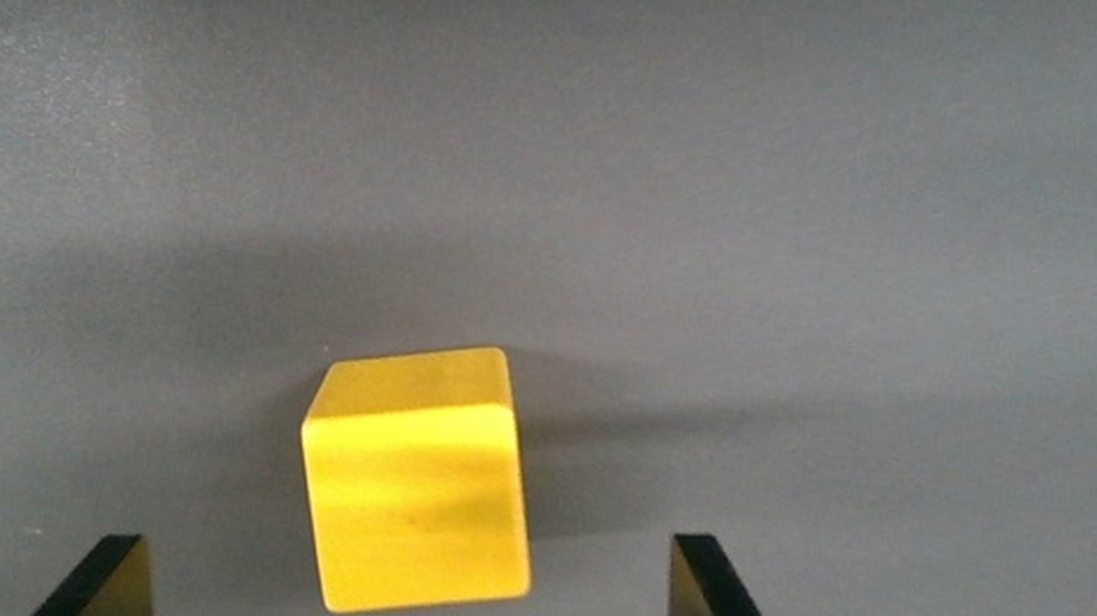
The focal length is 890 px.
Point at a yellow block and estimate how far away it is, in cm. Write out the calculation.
Position in the image: (411, 449)
Opposite edges: (309, 490), (519, 470)
Size in the image = √((519 − 309)² + (490 − 470)²) = 211 px
Actual size ≈ 4.6 cm
Distance from the camera = focal length × actual size ÷ size in the image = 890 × 4.6 ÷ 211 = 19.4 cm
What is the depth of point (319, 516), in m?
0.195
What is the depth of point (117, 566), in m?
0.138
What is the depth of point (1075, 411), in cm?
24.6
